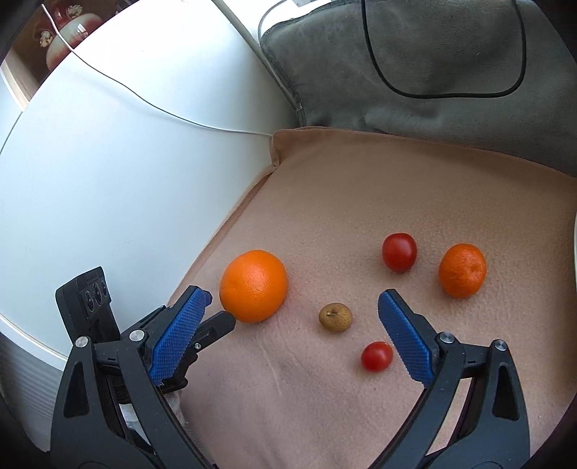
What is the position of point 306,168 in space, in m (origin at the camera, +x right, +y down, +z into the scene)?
(0.025, -0.088, 0.320)

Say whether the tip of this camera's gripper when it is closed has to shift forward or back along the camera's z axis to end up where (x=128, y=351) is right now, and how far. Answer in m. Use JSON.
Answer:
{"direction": "back", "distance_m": 0.076}

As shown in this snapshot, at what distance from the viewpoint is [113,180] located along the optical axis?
21.1cm

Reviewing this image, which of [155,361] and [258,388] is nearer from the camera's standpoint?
[155,361]

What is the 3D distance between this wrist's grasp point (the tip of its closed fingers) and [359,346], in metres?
0.09

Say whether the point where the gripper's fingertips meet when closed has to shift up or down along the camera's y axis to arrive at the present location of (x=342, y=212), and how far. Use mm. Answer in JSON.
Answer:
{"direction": "up", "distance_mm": 53}

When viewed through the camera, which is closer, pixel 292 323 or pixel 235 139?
pixel 292 323

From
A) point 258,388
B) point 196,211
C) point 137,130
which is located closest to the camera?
point 258,388

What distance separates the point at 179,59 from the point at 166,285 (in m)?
0.34

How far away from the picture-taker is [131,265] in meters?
0.26

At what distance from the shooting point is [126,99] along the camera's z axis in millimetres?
186

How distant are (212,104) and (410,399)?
39.7cm

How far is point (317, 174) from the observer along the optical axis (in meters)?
0.30

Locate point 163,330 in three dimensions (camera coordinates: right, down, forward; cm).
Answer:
(-4.9, 4.0, 6.9)

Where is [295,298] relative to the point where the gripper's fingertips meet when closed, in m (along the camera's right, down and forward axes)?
(0.005, 0.034, 0.084)

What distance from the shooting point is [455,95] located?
0.387 feet

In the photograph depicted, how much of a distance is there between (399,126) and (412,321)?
239 mm

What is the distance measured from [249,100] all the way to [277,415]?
1.316 feet

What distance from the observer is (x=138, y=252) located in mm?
260

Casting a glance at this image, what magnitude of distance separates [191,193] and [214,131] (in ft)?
0.31

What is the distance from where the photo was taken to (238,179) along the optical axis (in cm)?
34.0

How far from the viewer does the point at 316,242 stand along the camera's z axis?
0.781ft

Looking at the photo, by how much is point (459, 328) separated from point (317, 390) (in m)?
0.12

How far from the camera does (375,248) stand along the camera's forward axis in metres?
0.20

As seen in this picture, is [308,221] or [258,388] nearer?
[258,388]

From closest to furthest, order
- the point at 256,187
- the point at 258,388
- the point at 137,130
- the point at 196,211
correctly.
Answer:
the point at 258,388
the point at 137,130
the point at 196,211
the point at 256,187

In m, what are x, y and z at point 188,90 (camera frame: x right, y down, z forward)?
(-0.139, -0.188, 0.238)
